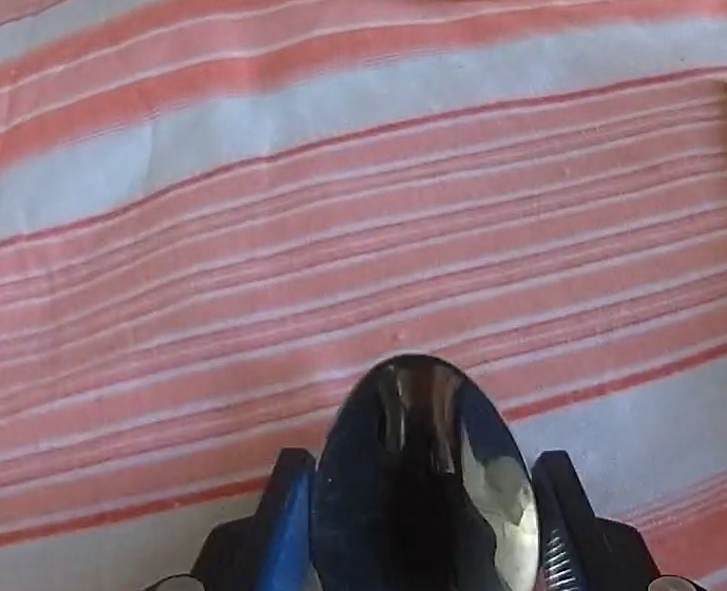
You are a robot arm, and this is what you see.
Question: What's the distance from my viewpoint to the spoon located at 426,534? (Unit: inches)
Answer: 3.8 in

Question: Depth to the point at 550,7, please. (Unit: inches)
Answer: 7.4 in

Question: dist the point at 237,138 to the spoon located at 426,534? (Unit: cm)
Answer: 11.6 cm

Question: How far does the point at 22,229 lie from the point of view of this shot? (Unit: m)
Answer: 0.163 m

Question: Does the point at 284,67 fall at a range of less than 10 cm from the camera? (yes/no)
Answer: no

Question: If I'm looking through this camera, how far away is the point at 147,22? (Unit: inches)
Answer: 7.8 in

